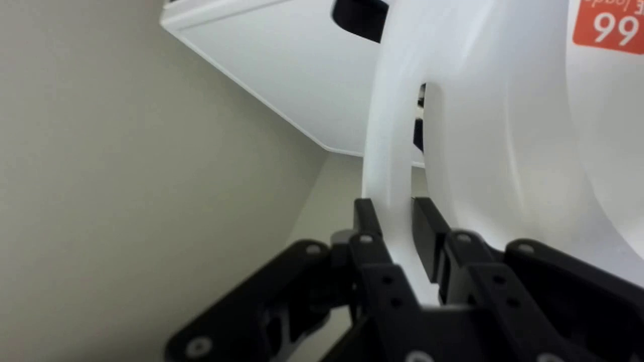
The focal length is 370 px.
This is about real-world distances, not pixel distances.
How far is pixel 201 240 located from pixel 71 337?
0.411 metres

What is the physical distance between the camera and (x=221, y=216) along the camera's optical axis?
1213mm

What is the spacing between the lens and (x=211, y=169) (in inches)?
45.08

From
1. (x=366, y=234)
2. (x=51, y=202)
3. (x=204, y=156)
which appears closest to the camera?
(x=366, y=234)

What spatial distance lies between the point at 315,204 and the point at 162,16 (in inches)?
31.22

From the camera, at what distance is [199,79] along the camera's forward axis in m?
1.050

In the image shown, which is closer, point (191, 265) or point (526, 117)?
point (526, 117)

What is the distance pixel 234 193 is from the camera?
1.228 m

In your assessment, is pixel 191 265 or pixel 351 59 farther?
pixel 191 265

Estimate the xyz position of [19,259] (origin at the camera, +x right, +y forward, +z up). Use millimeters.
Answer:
(-707, 855, -179)

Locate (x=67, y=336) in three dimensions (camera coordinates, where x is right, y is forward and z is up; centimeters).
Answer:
(-67.8, 97.1, -40.4)

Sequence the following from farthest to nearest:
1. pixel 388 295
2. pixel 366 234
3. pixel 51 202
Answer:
pixel 51 202, pixel 366 234, pixel 388 295

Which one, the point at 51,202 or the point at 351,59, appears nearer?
the point at 351,59

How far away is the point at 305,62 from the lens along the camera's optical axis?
75.5 cm

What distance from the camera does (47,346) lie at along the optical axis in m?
0.945

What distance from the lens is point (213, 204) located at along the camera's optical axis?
3.869ft

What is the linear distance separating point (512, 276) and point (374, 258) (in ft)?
0.127

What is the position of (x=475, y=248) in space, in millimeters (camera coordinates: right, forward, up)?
(50, 122, -22)

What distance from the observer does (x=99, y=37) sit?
85.2cm

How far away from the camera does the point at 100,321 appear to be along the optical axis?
102.2 centimetres

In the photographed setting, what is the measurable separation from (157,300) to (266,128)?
0.645 m

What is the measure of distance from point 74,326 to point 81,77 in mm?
643

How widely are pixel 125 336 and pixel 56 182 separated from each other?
0.506 m
